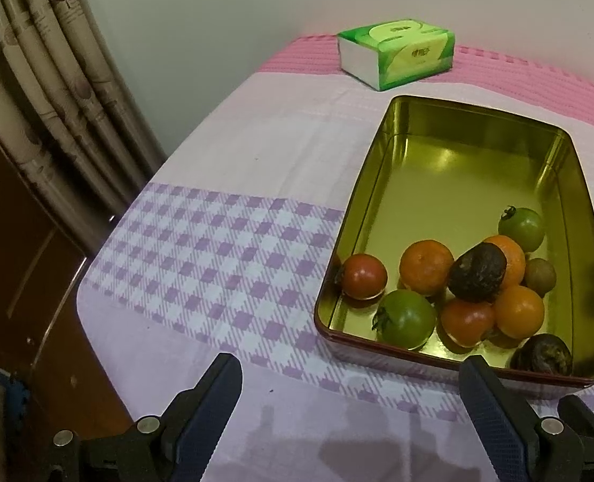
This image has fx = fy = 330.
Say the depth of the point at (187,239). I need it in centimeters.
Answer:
29.1
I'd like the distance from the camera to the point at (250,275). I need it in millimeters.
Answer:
251
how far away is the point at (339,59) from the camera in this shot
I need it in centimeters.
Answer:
41.2
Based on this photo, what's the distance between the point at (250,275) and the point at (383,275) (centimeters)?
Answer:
10.2
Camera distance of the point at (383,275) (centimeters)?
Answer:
20.5
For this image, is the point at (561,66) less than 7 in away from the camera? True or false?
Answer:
false
